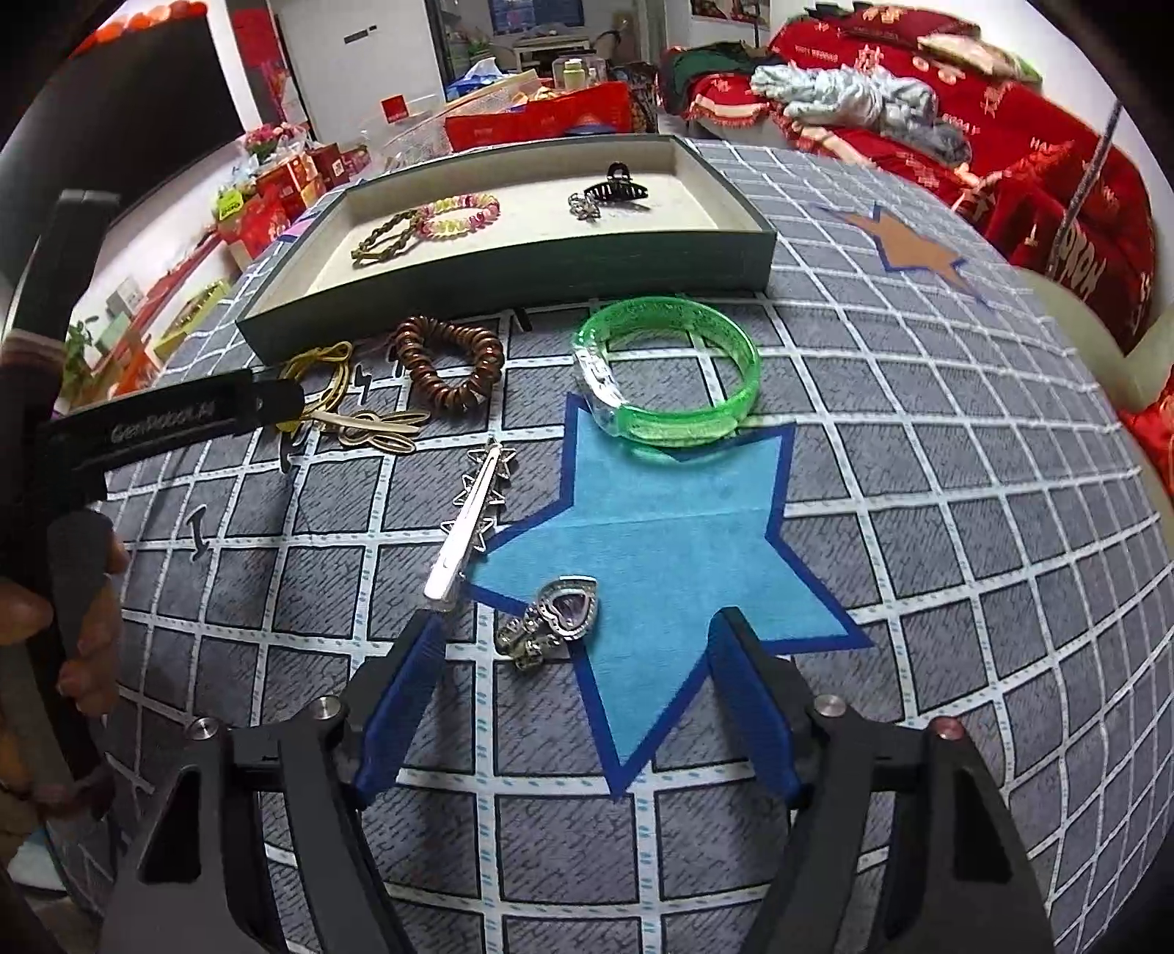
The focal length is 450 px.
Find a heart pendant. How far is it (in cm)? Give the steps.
Pixel: (569, 601)
Edges: (565, 576), (565, 639)
Size in pixels = 639 - 576 = 63 px
Real size ~ 1.8 cm
Depth = focal length * real size / size in pixels = 450 * 1.8 / 63 = 12.9 cm
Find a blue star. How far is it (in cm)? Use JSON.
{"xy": [679, 538], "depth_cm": 13.9}
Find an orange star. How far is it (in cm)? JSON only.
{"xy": [902, 249], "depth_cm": 23.7}
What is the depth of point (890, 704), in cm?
10.2
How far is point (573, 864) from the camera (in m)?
0.092
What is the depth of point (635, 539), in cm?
14.0
